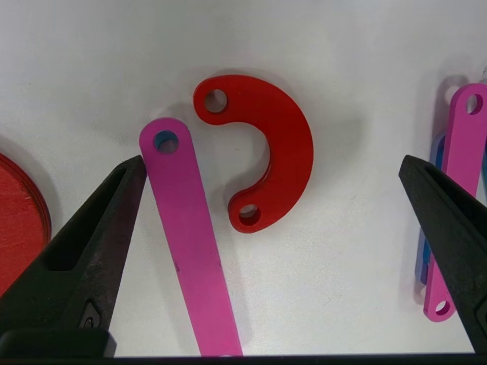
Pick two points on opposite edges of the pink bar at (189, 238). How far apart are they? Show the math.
True span: about 1.9 cm
Opposite edges: (168, 244), (213, 233)
Span in the image = sqrt((213 - 168)^2 + (244 - 233)^2) = 46 px
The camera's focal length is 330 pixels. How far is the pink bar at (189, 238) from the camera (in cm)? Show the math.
Depth = focal length * true span / span in the image = 330 * 1.9 / 46 = 13.6 cm
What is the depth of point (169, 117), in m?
0.133
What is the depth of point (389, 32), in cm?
14.3
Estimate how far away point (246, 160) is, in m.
0.145
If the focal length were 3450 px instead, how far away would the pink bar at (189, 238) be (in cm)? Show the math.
Depth = focal length * true span / span in the image = 3450 * 1.9 / 46 = 142.5 cm
